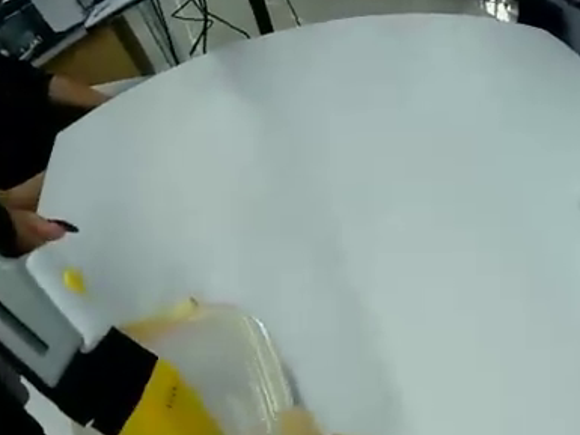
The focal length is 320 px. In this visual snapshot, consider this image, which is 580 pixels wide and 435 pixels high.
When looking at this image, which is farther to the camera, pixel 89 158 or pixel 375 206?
pixel 89 158

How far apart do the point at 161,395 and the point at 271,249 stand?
16.0 centimetres

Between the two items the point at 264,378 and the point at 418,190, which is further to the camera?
the point at 418,190

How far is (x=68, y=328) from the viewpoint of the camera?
0.060m

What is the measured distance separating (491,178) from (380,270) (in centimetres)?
14.9

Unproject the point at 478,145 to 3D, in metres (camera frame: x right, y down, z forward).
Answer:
(0.186, -0.080, 0.269)

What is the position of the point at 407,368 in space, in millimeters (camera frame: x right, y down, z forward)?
(75, 85, 167)

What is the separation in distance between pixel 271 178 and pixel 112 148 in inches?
8.77

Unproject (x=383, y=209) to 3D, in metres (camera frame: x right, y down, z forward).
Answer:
(0.071, -0.008, 0.235)

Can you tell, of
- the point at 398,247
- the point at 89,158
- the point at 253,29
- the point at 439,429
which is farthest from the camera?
the point at 253,29

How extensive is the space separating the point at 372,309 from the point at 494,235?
121 mm

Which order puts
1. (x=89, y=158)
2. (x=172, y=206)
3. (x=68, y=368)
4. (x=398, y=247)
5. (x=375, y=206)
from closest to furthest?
1. (x=68, y=368)
2. (x=398, y=247)
3. (x=375, y=206)
4. (x=172, y=206)
5. (x=89, y=158)

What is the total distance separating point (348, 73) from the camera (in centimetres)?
35.7

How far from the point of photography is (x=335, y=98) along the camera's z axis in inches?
12.80

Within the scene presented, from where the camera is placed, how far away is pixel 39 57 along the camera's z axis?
3.944 ft

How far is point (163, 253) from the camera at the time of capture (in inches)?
9.34

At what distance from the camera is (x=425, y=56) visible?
0.378 m

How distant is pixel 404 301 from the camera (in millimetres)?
192

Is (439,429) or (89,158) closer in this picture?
(439,429)

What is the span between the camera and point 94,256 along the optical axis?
0.816ft

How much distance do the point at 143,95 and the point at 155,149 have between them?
15.7 cm

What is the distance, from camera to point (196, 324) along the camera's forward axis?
0.617 feet

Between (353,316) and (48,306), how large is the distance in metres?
0.170
